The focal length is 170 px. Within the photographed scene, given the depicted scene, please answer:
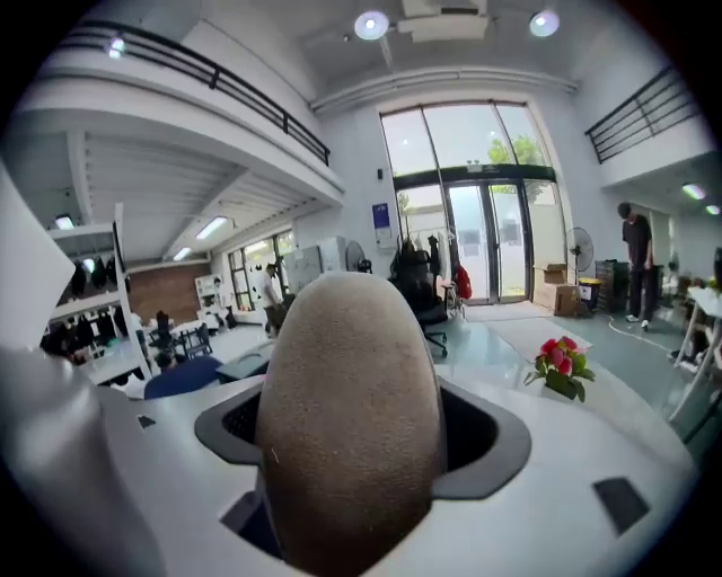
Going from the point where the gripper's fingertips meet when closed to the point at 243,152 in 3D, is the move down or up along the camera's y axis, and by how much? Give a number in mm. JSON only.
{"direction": "up", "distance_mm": 1428}

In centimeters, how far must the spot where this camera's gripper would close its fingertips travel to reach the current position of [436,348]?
198.7

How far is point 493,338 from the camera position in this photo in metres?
1.693

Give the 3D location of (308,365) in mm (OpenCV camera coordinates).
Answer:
(-22, 32, 73)

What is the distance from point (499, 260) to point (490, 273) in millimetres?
288

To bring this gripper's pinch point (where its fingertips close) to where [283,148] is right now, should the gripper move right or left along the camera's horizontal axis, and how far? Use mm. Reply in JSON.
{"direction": "left", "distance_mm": 863}

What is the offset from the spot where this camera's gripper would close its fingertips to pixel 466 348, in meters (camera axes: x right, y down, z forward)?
(1.224, 0.545, 1.552)

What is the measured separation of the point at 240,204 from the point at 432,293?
11.488ft

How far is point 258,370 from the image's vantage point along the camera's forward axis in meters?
0.425

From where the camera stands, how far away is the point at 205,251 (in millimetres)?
4371

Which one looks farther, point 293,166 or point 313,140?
point 313,140

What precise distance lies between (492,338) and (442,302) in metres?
0.765

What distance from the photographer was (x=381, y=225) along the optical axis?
295.8 cm

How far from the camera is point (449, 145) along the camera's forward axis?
2.365 metres

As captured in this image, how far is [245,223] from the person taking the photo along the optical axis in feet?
11.683

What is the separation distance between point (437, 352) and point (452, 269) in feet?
5.477

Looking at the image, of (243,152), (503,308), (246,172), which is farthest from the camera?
(503,308)

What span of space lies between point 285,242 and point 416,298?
3.457 m

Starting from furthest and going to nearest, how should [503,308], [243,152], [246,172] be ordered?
[503,308] → [246,172] → [243,152]

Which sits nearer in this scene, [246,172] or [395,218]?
[246,172]

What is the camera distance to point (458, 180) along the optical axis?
248.3cm

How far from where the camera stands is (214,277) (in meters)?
4.419

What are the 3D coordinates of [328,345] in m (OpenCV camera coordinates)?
(-0.013, 0.024, 0.077)

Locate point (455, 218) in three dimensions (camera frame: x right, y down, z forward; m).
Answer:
(1.803, -1.412, 2.720)

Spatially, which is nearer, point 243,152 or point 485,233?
point 243,152

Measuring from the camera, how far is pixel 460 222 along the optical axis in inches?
106.29

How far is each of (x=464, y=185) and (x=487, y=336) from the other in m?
2.645
